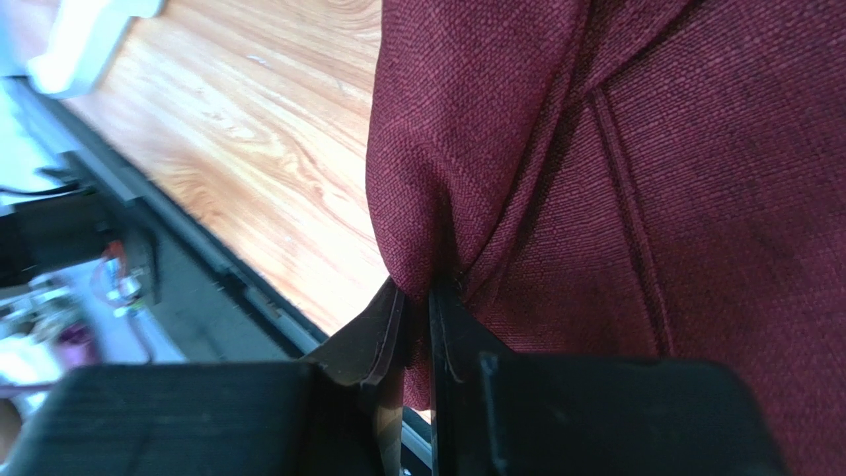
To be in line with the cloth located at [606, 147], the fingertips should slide five centimetres to the right.
